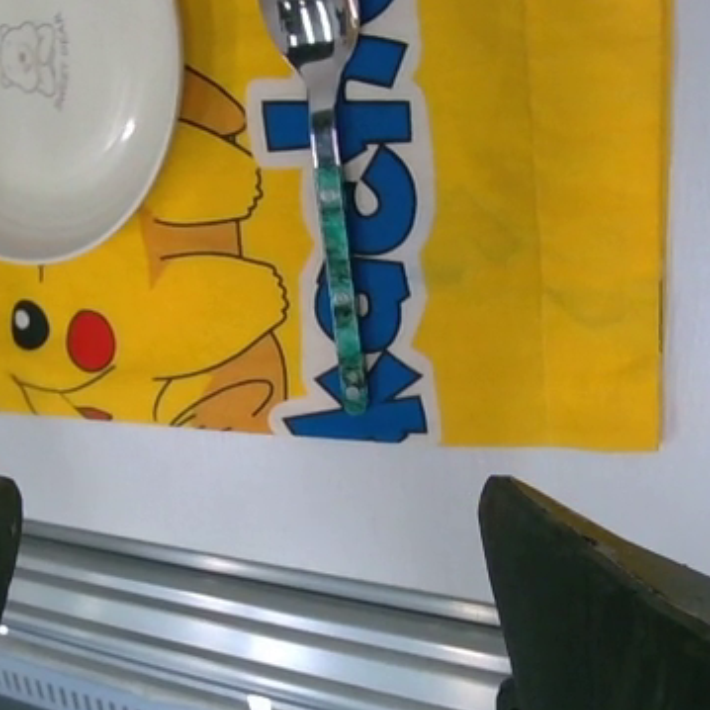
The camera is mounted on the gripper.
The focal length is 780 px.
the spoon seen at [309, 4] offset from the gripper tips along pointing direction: 0.226 meters.
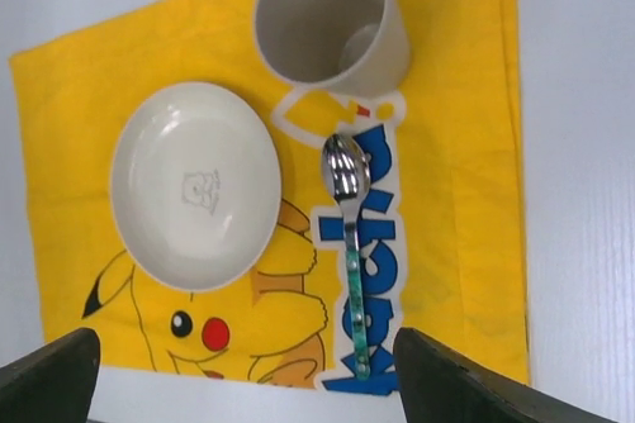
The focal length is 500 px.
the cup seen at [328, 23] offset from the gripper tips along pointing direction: 0.297 meters.
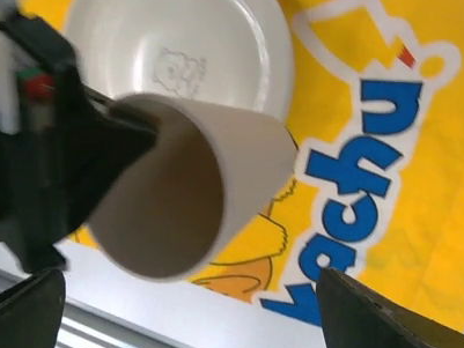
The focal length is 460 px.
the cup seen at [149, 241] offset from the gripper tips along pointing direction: 0.061 meters.
